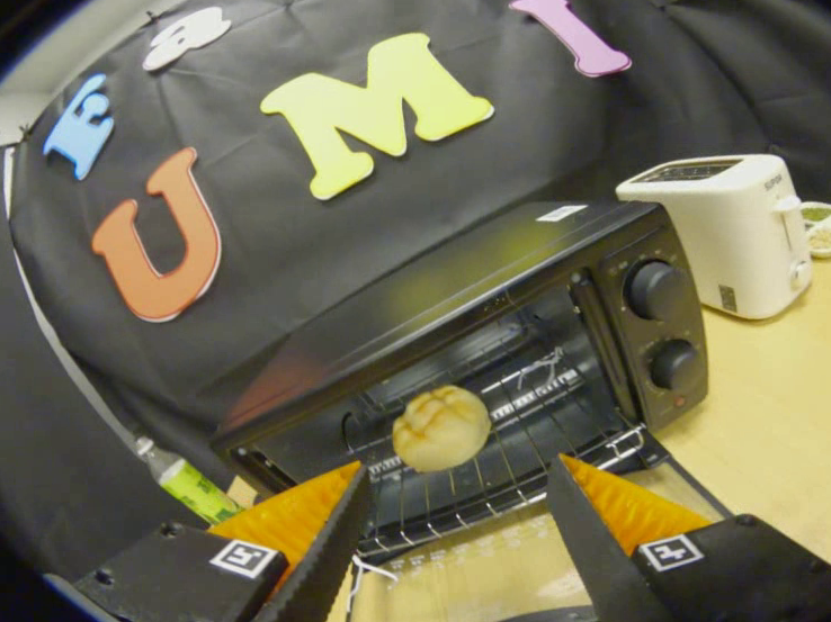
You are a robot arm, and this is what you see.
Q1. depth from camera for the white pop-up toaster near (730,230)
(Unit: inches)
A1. Estimated at 9.3 in.

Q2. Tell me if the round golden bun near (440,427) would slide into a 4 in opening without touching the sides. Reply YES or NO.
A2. YES

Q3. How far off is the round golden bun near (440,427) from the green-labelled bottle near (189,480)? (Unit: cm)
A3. Roughly 35.7 cm in a straight line.

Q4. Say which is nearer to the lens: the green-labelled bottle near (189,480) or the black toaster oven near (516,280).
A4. It looks like the black toaster oven is nearer.

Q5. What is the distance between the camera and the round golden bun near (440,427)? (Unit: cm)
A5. Around 22.1 cm.

